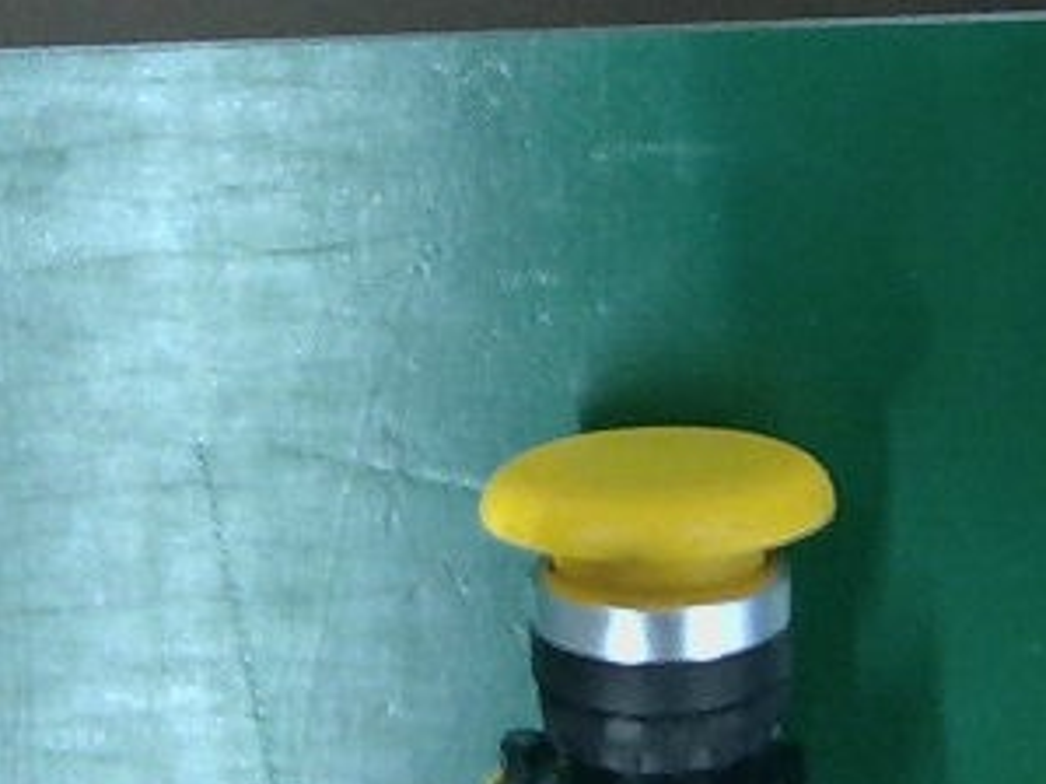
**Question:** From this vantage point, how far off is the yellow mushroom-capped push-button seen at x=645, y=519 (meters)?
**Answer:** roughly 0.179 m

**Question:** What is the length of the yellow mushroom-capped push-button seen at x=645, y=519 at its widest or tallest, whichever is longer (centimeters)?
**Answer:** roughly 4.0 cm

